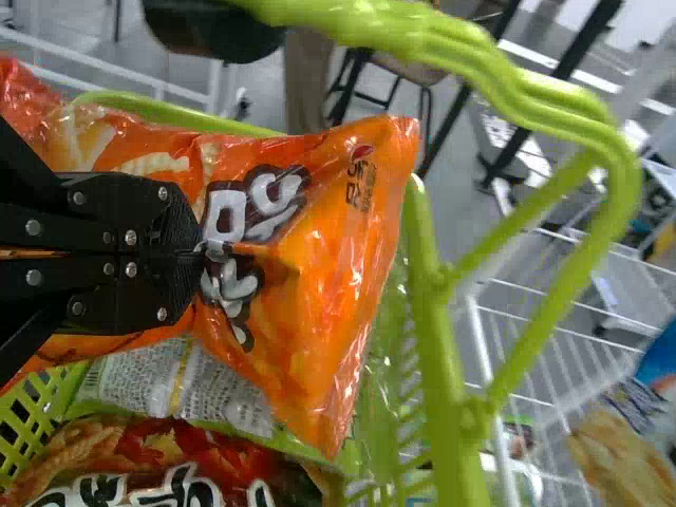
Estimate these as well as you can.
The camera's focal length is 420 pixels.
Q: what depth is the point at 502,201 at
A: 2.074 m
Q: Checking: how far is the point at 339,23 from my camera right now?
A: 0.118 m
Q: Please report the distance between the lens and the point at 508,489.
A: 0.299 m
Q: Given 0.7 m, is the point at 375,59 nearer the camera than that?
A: no
